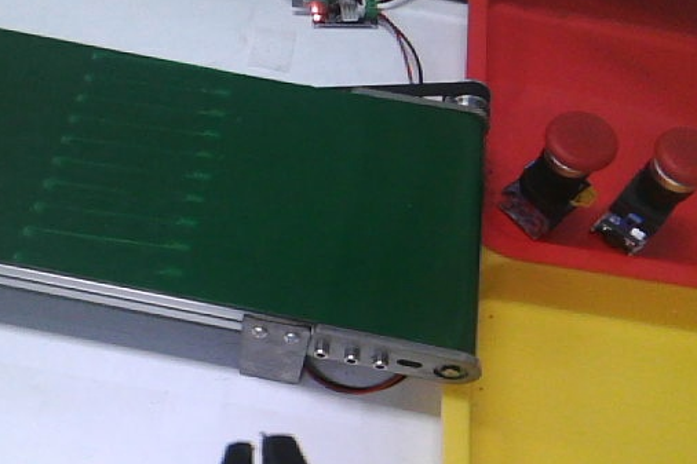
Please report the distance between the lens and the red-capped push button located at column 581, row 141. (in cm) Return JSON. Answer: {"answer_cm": 36.4}
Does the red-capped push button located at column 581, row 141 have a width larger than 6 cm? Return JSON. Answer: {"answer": false}
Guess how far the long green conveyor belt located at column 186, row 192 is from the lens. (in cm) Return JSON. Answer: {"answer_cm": 34.8}
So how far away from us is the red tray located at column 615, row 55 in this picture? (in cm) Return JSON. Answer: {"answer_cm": 50.2}
